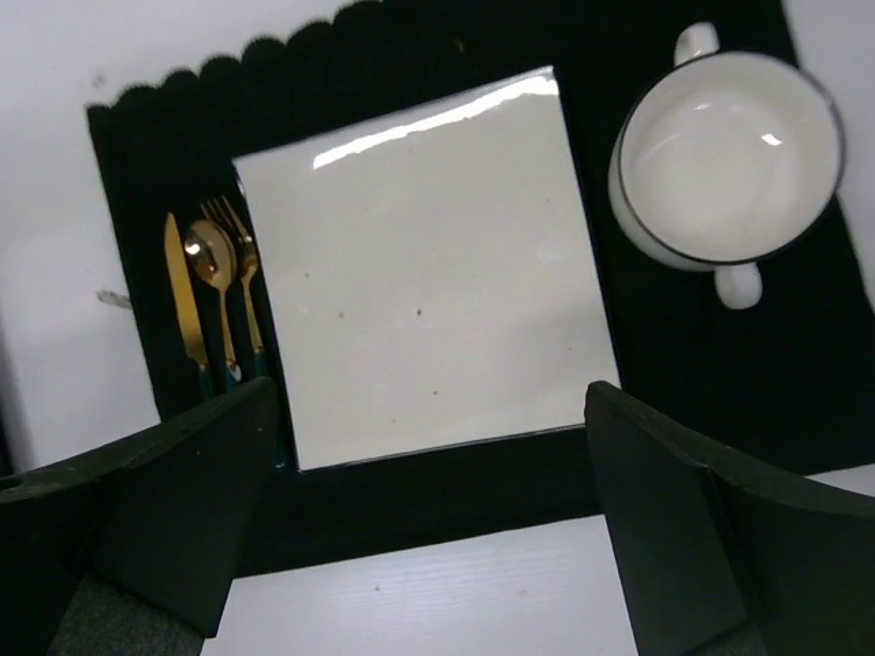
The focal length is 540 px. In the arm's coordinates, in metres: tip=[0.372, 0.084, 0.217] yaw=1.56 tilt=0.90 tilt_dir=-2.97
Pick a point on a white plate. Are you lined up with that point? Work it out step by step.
White plate: pixel (424, 239)
Going straight down, the gripper lands at: (511, 358)
Gap right in the picture ≈ -0.056 m
Gap up in the picture ≈ 0.074 m
Picture right, in the arm's axes = (cos(yaw), sin(yaw)) = (cos(1.56), sin(1.56)) = (0.011, 1.000)
Picture up, in the arm's axes = (-sin(yaw), cos(yaw)) = (-1.000, 0.011)
Move = gap right · picture right + gap up · picture up = -0.056 · (0.011, 1.000) + 0.074 · (-1.000, 0.011) = (-0.075, -0.055) m
Goal = tip + move = (0.372, 0.084) + (-0.075, -0.055) = (0.297, 0.029) m
Length of the move = √((-0.075)² + (-0.055)²) = 0.093 m
Lined up (within 0.02 m)? 0.093 ≥ 0.02, so no
